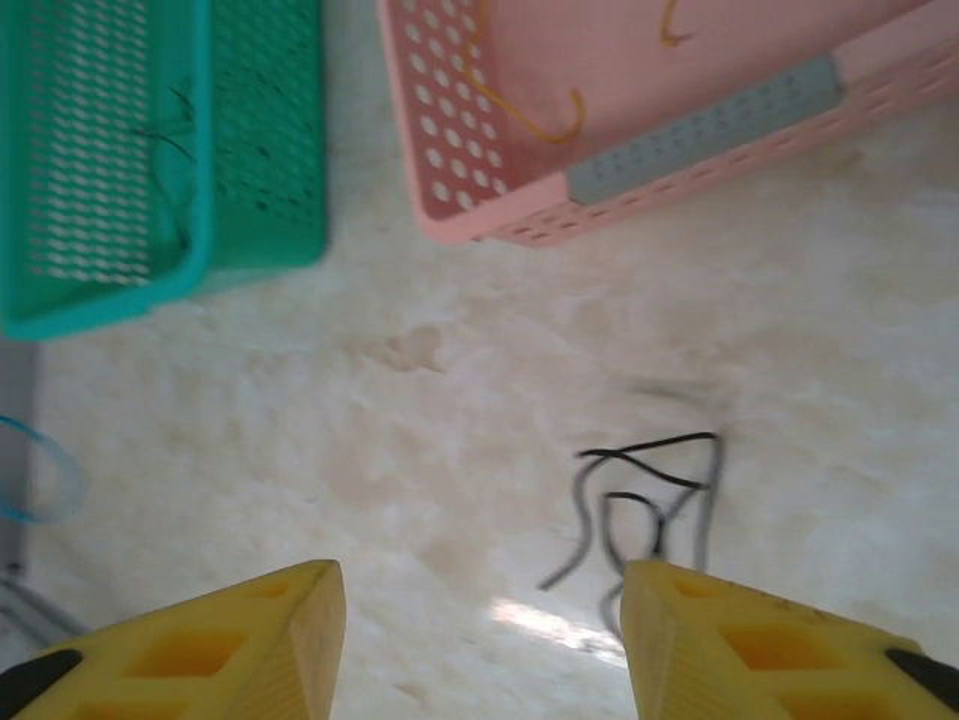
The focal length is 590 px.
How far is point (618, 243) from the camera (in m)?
0.271
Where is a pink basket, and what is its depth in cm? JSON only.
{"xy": [534, 188], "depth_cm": 20.1}
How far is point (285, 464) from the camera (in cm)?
39.4
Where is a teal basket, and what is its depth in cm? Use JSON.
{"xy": [165, 165], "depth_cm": 47.6}
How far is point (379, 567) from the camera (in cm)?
34.4
